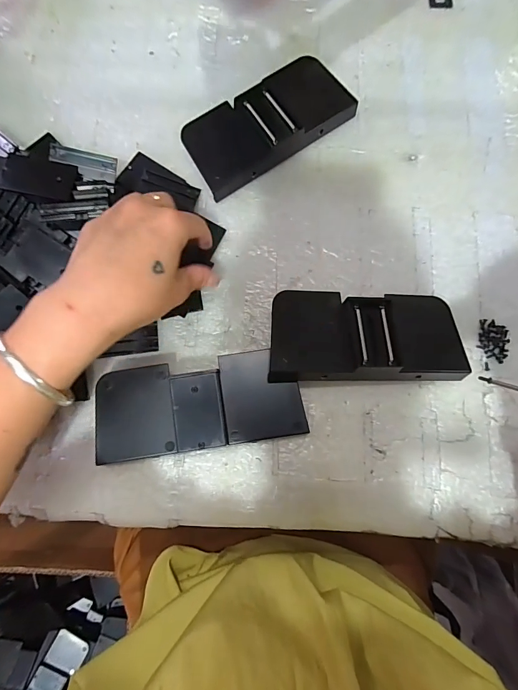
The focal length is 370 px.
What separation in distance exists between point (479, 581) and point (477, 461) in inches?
28.36

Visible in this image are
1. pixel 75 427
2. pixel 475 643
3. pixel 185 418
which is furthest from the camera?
pixel 475 643

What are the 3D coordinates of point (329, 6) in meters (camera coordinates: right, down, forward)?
(0.076, -0.364, 0.395)

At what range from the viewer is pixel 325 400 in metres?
0.315

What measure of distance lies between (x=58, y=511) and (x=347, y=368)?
261 mm

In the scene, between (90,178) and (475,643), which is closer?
(90,178)

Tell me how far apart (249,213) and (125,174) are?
0.122 metres

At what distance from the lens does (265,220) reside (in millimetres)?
348

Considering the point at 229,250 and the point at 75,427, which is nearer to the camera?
the point at 75,427

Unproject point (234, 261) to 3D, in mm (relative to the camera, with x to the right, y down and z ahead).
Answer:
(-23, -77, 340)

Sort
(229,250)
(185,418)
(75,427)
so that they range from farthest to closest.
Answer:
(229,250)
(75,427)
(185,418)

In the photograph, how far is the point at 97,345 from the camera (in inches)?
8.28

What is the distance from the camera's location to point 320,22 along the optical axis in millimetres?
391

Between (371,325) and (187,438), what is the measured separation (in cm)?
17.0

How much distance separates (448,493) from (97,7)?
0.591 metres

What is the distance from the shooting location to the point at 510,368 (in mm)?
318

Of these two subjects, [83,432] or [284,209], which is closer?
[83,432]

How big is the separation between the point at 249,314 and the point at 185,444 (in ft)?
0.405

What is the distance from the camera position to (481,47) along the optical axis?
385mm

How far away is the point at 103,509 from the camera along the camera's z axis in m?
0.299

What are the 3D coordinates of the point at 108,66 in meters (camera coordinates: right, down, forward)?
(-0.155, -0.288, 0.380)

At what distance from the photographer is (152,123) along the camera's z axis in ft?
1.202

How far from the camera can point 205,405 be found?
11.21 inches
